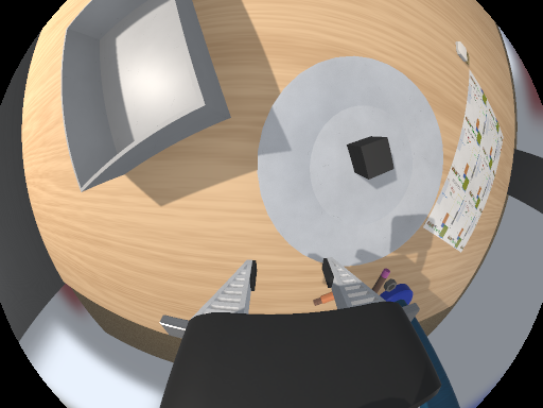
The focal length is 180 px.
<question>What depth would a depth sensor at the camera report for the plug located at (323,299)?</question>
<answer>22.0 centimeters</answer>
<question>What depth would a depth sensor at the camera report for the plate located at (323,170)?</question>
<answer>16.3 centimeters</answer>
<question>What depth would a depth sensor at the camera report for the bin located at (134,84)?</question>
<answer>12.5 centimeters</answer>
<question>What depth would a depth sensor at the camera report for the marker located at (381,279)?</question>
<answer>21.3 centimeters</answer>
<question>What depth would a depth sensor at the camera report for pixel (237,237)?</question>
<answer>19.3 centimeters</answer>
<question>What depth would a depth sensor at the camera report for the block located at (371,156)?</question>
<answer>12.9 centimeters</answer>
<question>Between the bin located at (134,84) and the plate located at (323,170), what's the distance?</question>
<answer>22.7 centimeters</answer>
